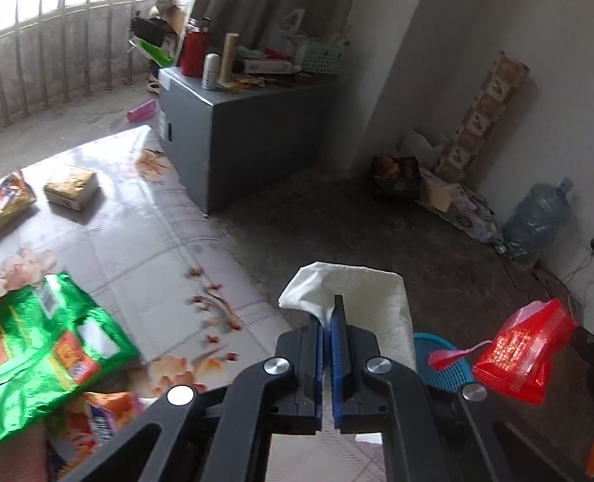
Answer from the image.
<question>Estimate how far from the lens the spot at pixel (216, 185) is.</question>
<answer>932 mm</answer>
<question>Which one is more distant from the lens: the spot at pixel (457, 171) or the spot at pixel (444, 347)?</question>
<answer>The spot at pixel (457, 171)</answer>
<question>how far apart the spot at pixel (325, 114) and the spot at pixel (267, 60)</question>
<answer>326 mm</answer>
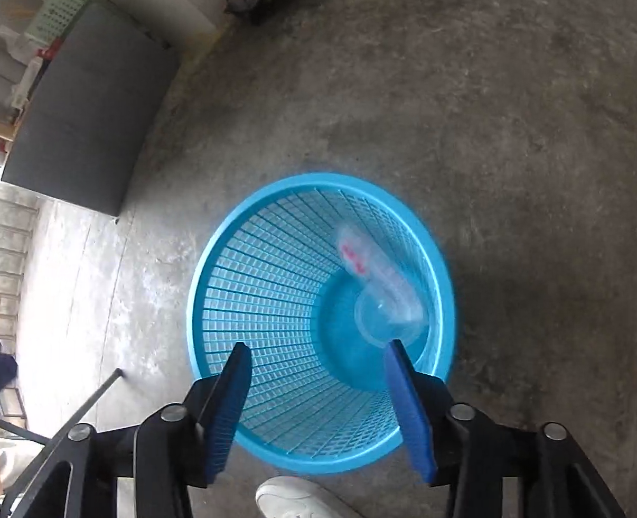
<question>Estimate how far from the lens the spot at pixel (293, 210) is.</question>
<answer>324 mm</answer>
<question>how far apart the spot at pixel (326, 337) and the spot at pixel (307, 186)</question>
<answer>239 mm</answer>
